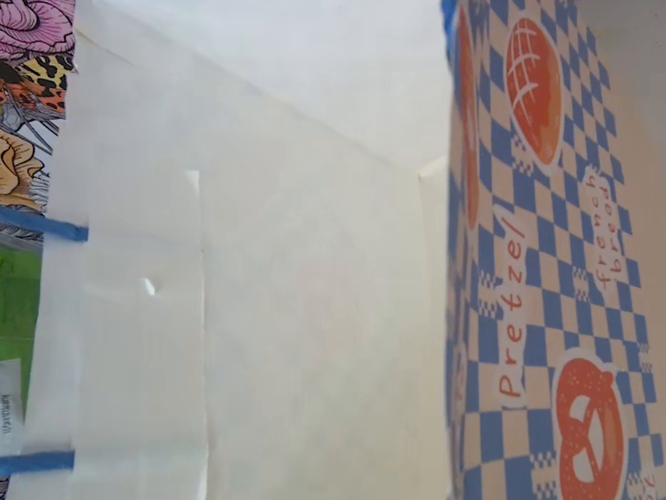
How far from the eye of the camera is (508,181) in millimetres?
117

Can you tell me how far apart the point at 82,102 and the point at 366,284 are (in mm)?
155

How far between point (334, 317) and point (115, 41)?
0.151m

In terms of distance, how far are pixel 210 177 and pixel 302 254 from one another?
0.059 metres

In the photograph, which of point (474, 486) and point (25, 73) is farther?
point (25, 73)

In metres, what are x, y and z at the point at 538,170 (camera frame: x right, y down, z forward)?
(0.059, -0.021, 0.129)

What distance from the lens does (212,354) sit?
0.766 ft

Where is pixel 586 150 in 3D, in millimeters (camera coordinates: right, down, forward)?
(90, -33, 156)

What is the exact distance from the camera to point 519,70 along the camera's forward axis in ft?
0.427

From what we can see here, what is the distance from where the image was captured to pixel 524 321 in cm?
11.0

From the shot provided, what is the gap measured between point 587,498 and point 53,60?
0.660 m

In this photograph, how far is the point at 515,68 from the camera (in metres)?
0.128

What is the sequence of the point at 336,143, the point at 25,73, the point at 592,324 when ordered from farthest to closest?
1. the point at 25,73
2. the point at 336,143
3. the point at 592,324

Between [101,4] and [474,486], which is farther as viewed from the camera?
[101,4]

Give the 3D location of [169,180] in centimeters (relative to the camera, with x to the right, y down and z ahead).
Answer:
(-6.5, -2.7, 23.4)

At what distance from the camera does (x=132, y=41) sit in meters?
0.229

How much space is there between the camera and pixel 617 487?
12.0 cm

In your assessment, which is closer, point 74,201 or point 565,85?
point 565,85

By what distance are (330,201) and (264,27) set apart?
0.092 m

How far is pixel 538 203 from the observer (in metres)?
0.126

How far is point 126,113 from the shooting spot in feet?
0.745

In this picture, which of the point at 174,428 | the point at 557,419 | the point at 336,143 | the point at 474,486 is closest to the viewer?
the point at 474,486
